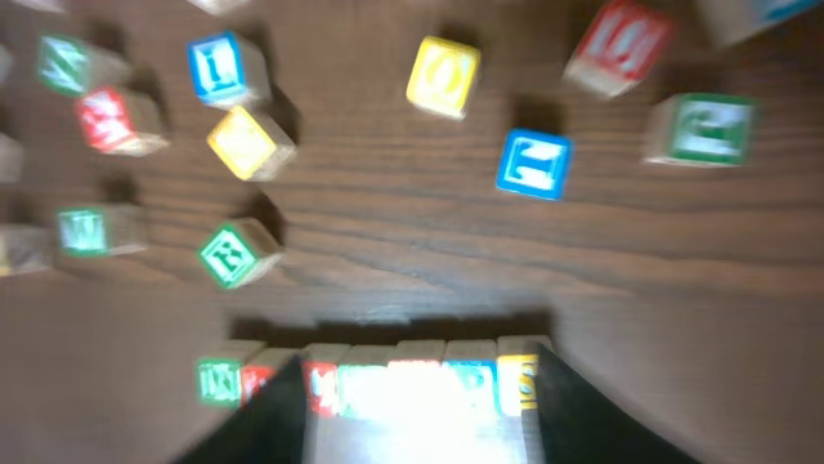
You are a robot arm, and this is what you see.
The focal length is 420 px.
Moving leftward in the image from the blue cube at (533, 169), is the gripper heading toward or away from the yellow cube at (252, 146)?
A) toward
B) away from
A
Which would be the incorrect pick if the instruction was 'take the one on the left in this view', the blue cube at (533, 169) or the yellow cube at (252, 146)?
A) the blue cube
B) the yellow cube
A
